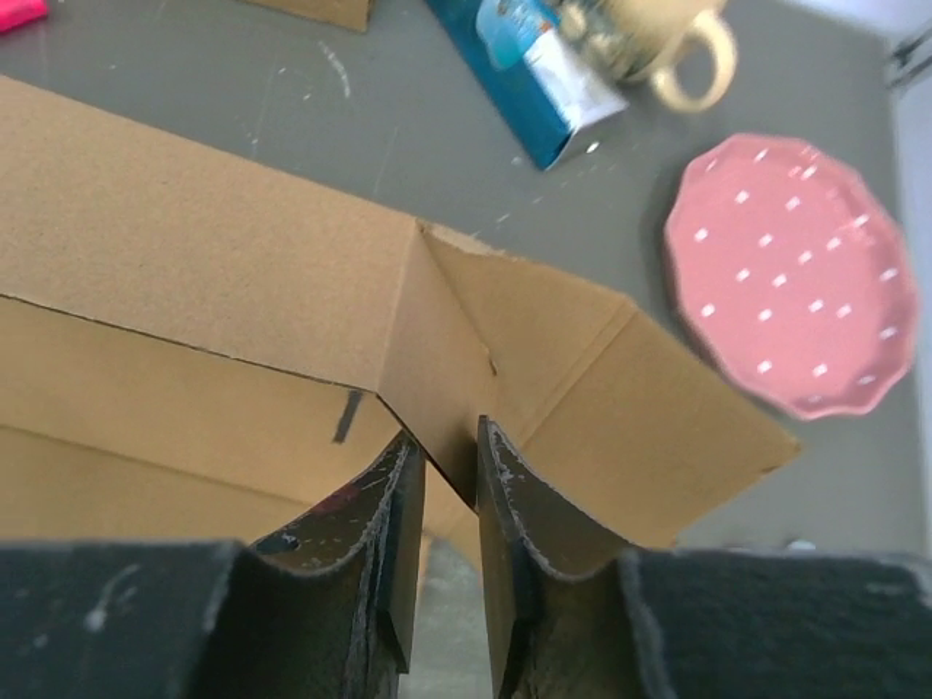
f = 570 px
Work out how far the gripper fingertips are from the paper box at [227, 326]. Estimated at 6.1 centimeters.
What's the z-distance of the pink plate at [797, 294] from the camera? 38.0 centimeters, roughly.
